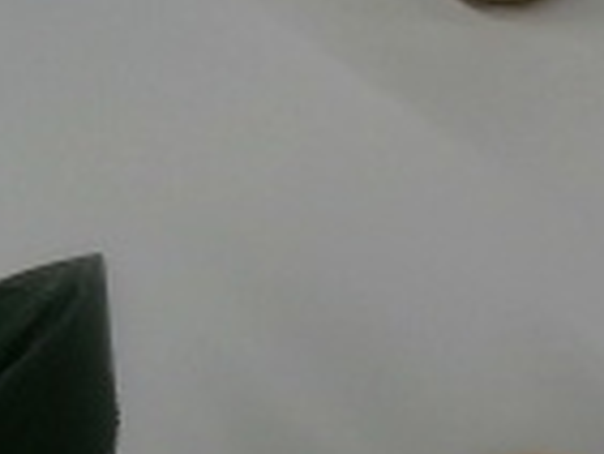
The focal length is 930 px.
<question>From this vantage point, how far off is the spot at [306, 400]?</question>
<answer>~8.0 inches</answer>
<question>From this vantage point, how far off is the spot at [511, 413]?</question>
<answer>~7.8 inches</answer>
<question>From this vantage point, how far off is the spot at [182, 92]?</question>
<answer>~10.9 inches</answer>
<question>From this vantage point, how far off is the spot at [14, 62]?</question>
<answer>~11.5 inches</answer>
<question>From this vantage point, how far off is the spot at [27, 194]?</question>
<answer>~9.9 inches</answer>
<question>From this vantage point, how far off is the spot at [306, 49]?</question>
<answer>~11.2 inches</answer>
